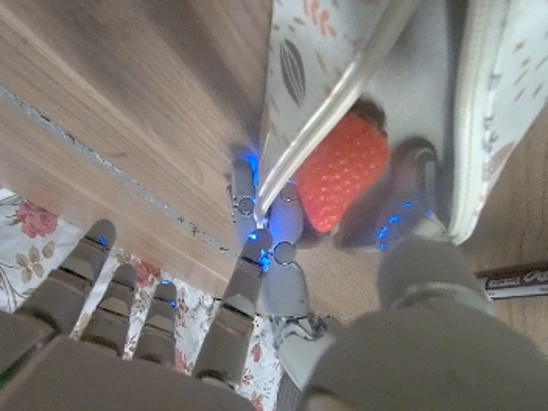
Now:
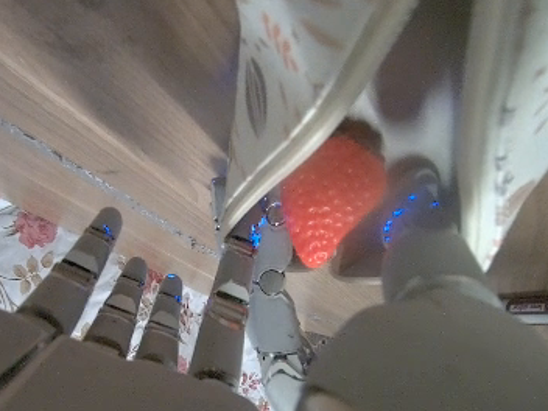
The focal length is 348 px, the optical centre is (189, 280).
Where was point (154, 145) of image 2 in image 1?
[167, 125]
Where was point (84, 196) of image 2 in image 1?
[91, 183]
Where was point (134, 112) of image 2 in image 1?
[151, 91]
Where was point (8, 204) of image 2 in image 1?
[11, 194]
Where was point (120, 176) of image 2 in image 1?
[130, 159]
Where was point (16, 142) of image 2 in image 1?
[30, 125]
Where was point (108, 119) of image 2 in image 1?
[125, 98]
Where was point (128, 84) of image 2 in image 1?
[149, 63]
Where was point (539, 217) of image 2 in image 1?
[511, 187]
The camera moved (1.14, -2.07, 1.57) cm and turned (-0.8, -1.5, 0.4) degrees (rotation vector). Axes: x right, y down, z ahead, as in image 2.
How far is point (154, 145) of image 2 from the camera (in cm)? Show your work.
In image 1: (167, 125)
Lens distortion: small, but non-square pixels can throw off triangulation
Depth by eye ≈ 20.2 cm
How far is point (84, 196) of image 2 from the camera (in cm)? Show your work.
In image 1: (91, 183)
Lens distortion: small, but non-square pixels can throw off triangulation
Depth by eye ≈ 34.9 cm
